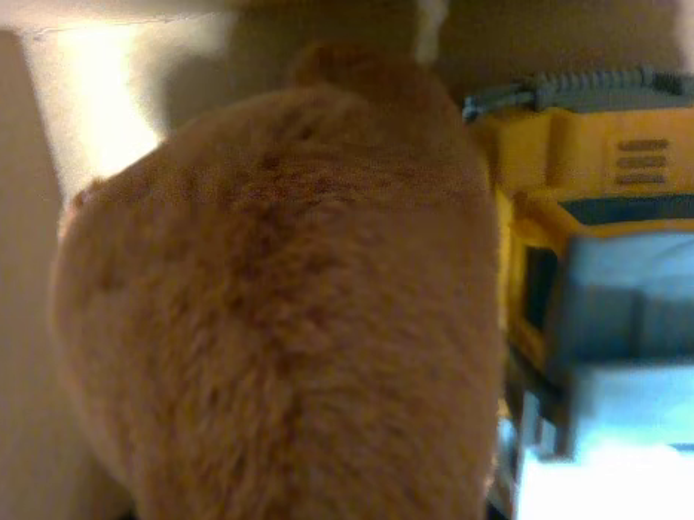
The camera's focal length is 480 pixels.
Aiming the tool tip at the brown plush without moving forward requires 0.3 inches left and 1.2 inches up.
